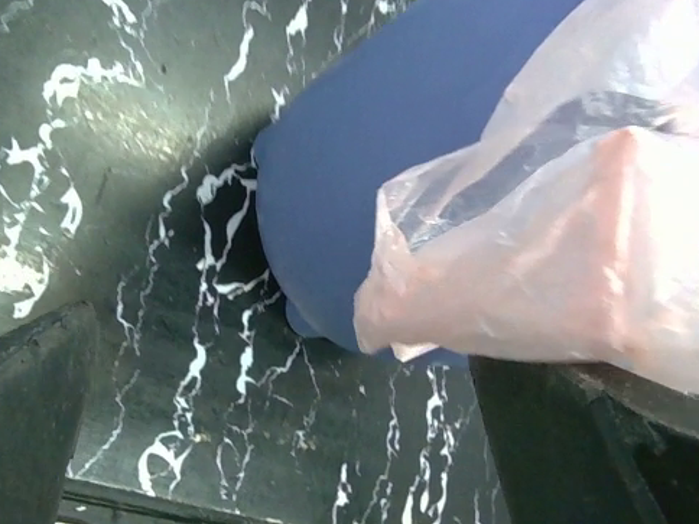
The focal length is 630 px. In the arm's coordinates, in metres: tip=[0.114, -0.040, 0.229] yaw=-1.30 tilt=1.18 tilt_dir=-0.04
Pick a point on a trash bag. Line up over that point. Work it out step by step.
Trash bag: pixel (660, 228)
Going straight down, the gripper lands at: (32, 340)
Gap right in the picture: about 0.019 m
Gap up in the picture: about 0.009 m
Picture right, in the arm's axes = (cos(yaw), sin(yaw)) = (cos(-1.30), sin(-1.30)) = (0.267, -0.964)
Picture up, in the arm's axes = (-sin(yaw), cos(yaw)) = (0.964, 0.267)
Move = gap right * picture right + gap up * picture up = 0.019 * (0.267, -0.964) + 0.009 * (0.964, 0.267) = (0.014, -0.016) m
Target = tip + move = (0.114, -0.040) + (0.014, -0.016) = (0.128, -0.056) m
Distance to move = sqrt(0.014^2 + (-0.016)^2) = 0.021 m
Lined up before the move (within 0.02 m)? 0.021 >= 0.02, so no
